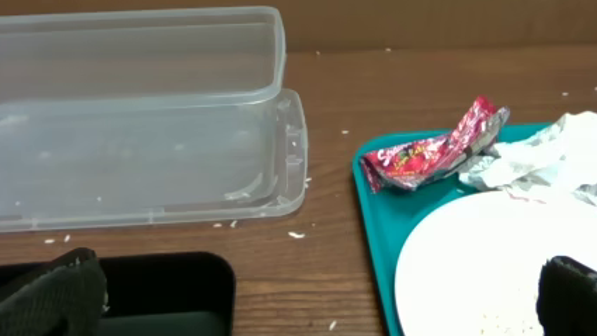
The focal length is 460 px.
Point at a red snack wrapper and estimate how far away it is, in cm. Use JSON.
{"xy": [403, 166], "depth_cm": 36.5}
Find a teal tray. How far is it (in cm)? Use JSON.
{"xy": [395, 210], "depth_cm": 34.6}
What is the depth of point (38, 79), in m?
0.453
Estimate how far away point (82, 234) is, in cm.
33.1
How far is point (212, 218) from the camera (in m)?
0.343
